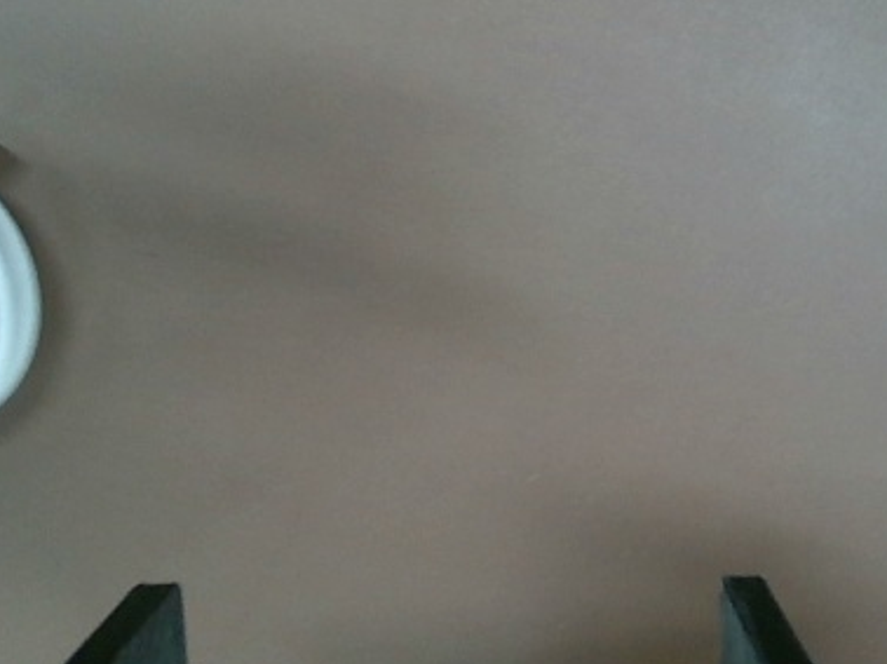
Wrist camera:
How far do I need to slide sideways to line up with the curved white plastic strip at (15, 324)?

left 22.7 centimeters

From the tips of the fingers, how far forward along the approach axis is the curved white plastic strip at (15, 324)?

approximately 26.5 centimeters

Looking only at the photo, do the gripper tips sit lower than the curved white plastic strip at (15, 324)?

yes

